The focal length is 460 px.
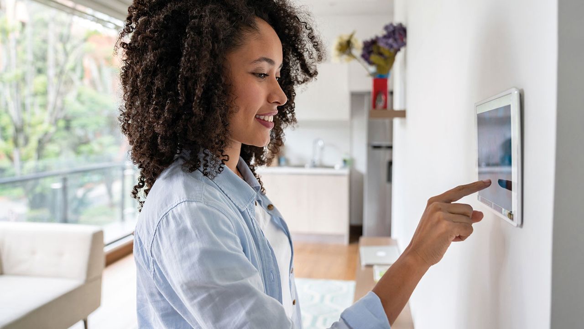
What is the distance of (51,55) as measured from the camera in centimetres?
406

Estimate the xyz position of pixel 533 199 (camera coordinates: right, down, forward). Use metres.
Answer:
(0.30, 0.04, 0.59)

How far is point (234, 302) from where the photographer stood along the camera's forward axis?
2.34 feet

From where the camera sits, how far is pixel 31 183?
3.83 metres

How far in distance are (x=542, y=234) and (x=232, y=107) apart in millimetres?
603

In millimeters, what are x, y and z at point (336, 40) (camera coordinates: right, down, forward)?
(312, -868, 3252)

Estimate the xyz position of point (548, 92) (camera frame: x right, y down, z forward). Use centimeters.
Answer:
(29, -8, 53)

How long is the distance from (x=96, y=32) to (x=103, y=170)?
136 centimetres

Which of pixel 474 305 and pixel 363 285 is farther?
pixel 363 285

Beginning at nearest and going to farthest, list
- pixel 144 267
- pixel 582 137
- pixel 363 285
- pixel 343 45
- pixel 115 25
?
1. pixel 582 137
2. pixel 144 267
3. pixel 363 285
4. pixel 343 45
5. pixel 115 25

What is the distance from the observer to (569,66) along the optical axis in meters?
0.50

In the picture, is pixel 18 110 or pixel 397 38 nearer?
pixel 397 38

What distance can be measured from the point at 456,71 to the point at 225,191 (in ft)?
2.04

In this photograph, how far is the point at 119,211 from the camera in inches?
197

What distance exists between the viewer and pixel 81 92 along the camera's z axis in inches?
175

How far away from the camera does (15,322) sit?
88.4 inches

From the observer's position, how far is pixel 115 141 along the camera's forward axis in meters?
5.00

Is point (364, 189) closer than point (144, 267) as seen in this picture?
No

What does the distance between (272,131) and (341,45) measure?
193cm

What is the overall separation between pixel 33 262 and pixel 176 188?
2513 mm

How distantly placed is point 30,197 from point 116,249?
1053 mm

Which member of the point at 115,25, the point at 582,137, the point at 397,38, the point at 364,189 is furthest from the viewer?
the point at 364,189

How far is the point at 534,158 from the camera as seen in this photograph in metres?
0.58
